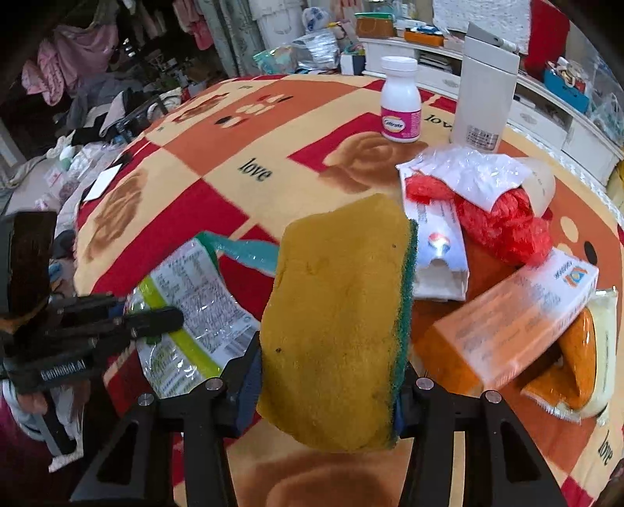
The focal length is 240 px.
The segment joining the surface at [512, 316] and the surface at [394, 169] has a length of 18.2cm.
The 3D distance between the surface at [488, 110] and the surface at [146, 218] comes to 43.7cm.
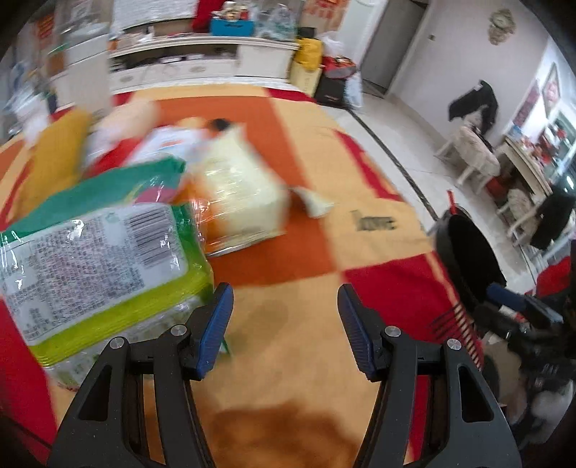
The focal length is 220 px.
The segment joining the surface at [288, 400] and the surface at [307, 358] has a length of 3.3cm.
The 3D distance between the surface at [364, 223] and the surface at [350, 63] comes to 190.1cm.
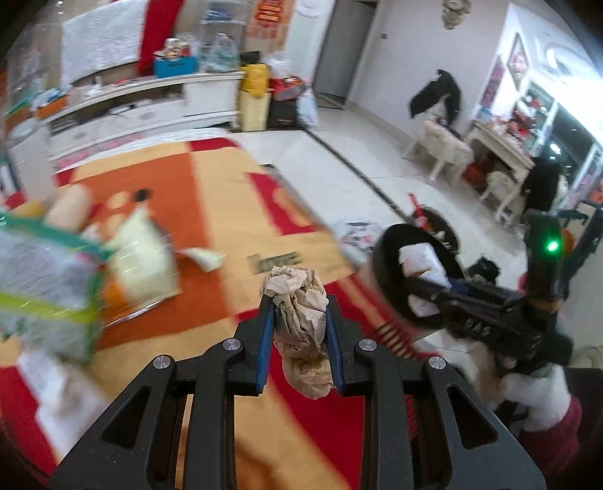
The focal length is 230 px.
The segment joining the surface at [396, 369] and the surface at [323, 357] has a length of 5.5cm.
The 3D distance between the surface at [362, 155] and the surface at [278, 95] comes to 85.3cm.
